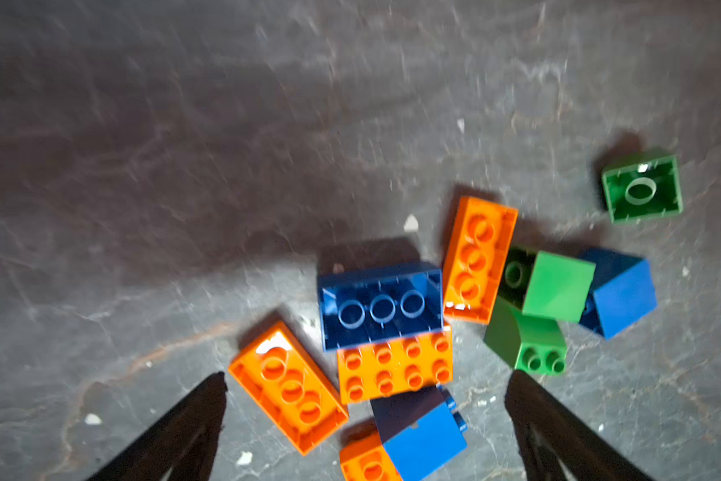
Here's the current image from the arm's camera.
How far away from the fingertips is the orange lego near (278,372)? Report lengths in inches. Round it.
3 inches
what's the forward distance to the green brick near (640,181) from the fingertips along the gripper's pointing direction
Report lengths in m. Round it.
0.10 meters
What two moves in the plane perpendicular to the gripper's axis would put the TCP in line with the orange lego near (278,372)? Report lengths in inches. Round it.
left 2 inches, down 2 inches
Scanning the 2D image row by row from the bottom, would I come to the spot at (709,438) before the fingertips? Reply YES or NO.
YES
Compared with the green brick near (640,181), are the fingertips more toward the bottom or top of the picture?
bottom
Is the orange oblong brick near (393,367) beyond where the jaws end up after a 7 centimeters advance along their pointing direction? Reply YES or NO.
NO
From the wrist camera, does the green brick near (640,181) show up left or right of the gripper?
right
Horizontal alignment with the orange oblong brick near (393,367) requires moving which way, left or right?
right
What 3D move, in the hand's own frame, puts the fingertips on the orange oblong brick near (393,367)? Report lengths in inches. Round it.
right 1 inch, down 2 inches, forward 2 inches
